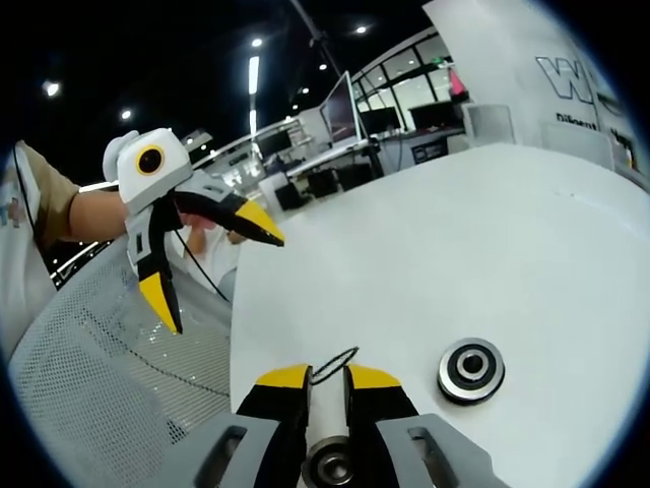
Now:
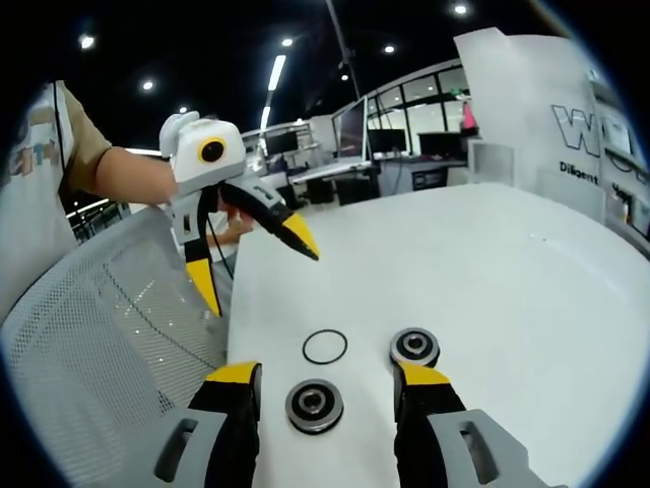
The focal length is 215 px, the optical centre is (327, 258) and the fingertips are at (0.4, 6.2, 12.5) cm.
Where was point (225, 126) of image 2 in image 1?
[160, 132]
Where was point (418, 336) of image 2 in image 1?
[477, 352]
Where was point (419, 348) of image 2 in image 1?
[479, 371]
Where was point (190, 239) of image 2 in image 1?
[142, 256]
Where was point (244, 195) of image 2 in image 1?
[194, 197]
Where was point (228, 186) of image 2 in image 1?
[179, 194]
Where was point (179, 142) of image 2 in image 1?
[117, 162]
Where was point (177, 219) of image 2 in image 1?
[131, 240]
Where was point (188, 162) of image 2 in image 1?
[129, 179]
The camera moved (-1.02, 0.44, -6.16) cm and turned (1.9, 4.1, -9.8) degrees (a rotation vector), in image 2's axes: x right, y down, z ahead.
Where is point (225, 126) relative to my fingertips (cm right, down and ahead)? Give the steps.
Same point in image 1: (160, 132)
Lens distortion: too large to triangulate
Depth by eye ≈ 15.6 cm
Right of the camera ≈ -9.4 cm
Down from the camera ≈ -12.2 cm
From the fingertips = (right, down, depth) - fingertips = (-9.4, -12.2, 15.6) - (0.4, 6.2, 12.5) = (-9.8, -18.4, 3.1) cm
Would closing now pinch that exact spot? no
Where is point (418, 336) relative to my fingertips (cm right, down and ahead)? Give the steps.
Same point in image 1: (477, 352)
Lens distortion: too large to triangulate
Depth by eye ≈ 16.1 cm
Right of the camera ≈ 7.7 cm
Down from the camera ≈ 6.5 cm
From the fingertips = (right, down, depth) - fingertips = (7.7, 6.5, 16.1) - (0.4, 6.2, 12.5) = (7.3, 0.3, 3.6) cm
Would closing now pinch that exact spot? no
